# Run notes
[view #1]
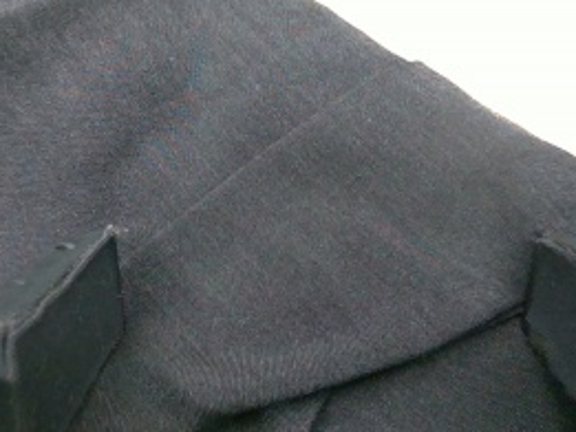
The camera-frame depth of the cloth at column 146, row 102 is 0.13 meters.
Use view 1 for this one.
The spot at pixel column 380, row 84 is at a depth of 0.12 meters.
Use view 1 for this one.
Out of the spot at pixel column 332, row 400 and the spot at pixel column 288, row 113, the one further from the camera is the spot at pixel column 288, row 113.
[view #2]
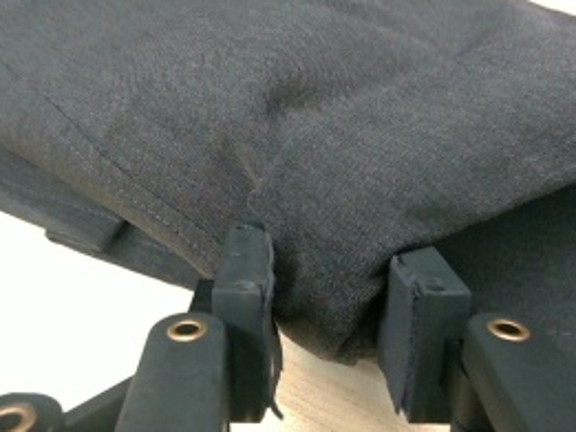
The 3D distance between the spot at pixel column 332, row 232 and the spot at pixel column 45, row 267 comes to 0.11 meters.
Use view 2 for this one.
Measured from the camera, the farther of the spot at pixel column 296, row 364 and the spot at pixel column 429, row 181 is the spot at pixel column 296, row 364.
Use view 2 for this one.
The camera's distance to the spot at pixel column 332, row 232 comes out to 0.09 meters.
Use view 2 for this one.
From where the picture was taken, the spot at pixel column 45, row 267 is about 0.16 meters away.
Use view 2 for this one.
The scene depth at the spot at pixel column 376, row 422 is 0.13 meters.
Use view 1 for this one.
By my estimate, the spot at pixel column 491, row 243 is 0.10 meters from the camera.
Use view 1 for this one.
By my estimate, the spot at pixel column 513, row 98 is 0.14 meters from the camera.
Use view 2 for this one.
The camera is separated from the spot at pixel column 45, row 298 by 0.15 meters.
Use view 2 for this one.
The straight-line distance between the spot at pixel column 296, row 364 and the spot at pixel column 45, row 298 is 0.09 meters.
